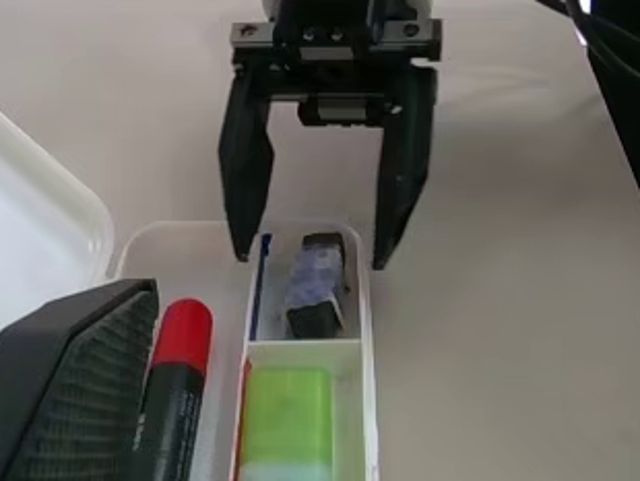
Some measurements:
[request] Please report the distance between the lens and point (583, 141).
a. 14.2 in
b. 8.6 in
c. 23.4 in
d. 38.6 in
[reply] a
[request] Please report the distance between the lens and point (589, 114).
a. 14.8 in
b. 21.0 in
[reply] a
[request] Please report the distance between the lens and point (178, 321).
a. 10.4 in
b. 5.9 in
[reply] a
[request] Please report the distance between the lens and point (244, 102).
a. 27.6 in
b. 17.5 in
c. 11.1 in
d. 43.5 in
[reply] c
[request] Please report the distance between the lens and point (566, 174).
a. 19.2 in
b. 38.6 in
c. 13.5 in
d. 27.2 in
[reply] c
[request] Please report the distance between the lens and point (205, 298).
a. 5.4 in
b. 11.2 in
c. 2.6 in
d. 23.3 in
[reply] b
